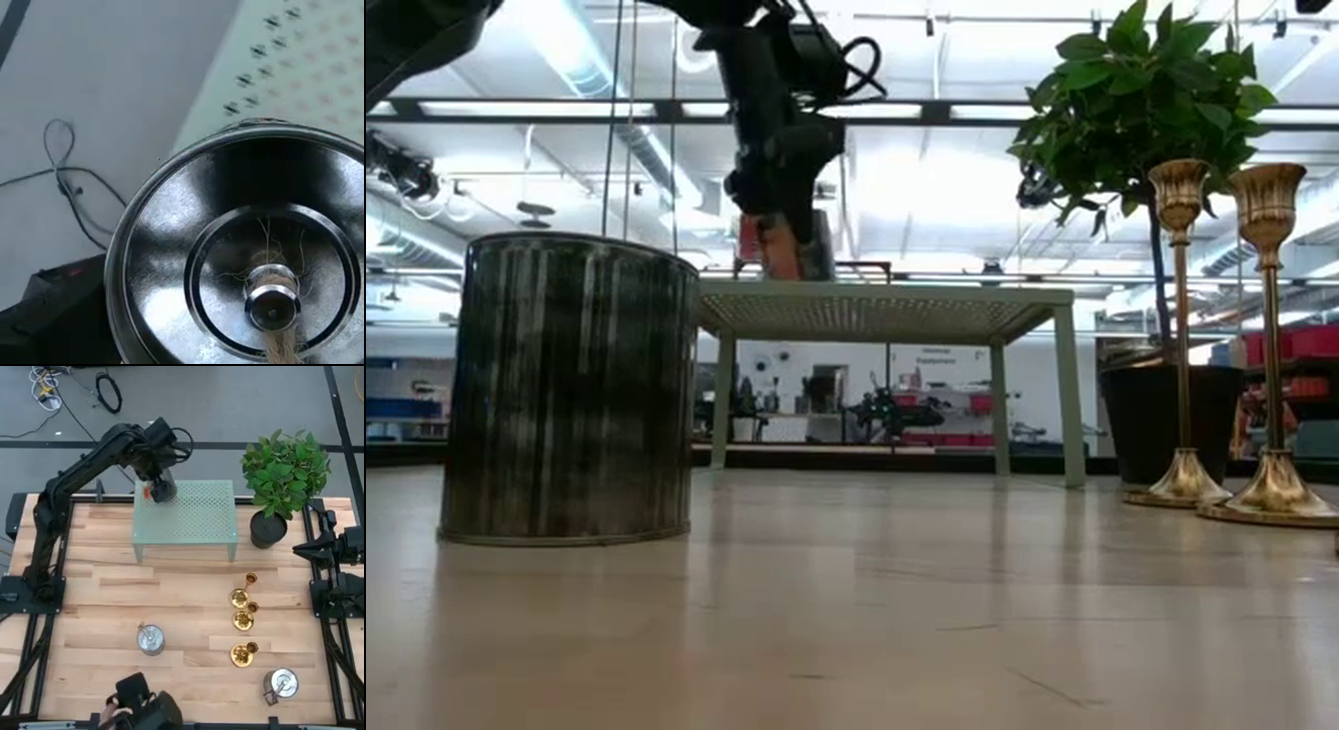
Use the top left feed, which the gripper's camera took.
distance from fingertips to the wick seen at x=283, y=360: 0.028 m
